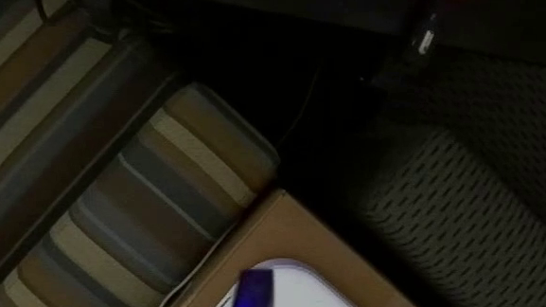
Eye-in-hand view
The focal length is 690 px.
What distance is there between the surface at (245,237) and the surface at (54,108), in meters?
0.321 m
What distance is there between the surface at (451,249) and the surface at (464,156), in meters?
0.098 m
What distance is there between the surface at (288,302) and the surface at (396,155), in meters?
0.210 m
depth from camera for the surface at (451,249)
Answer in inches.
27.7 in
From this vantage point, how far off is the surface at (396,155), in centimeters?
73.6 cm
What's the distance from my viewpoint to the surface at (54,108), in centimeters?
85.1 cm
